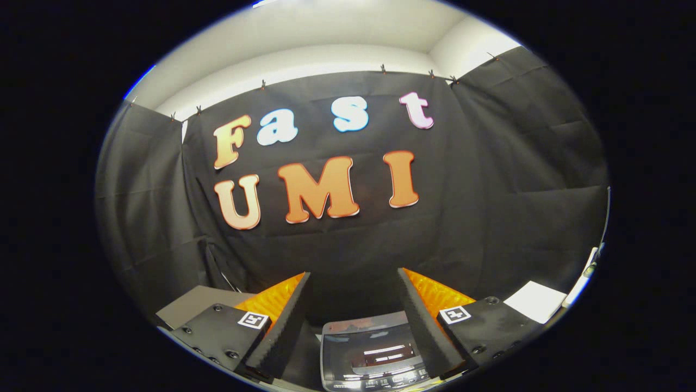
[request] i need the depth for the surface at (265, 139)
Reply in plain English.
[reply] As far as I can tell, the surface at (265, 139) is 81.0cm from the camera.
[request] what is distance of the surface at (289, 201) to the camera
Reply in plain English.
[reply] The surface at (289, 201) lies at roughly 82.3cm from the camera.
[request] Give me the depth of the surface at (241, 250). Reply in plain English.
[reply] The surface at (241, 250) sits 81.6cm from the camera.
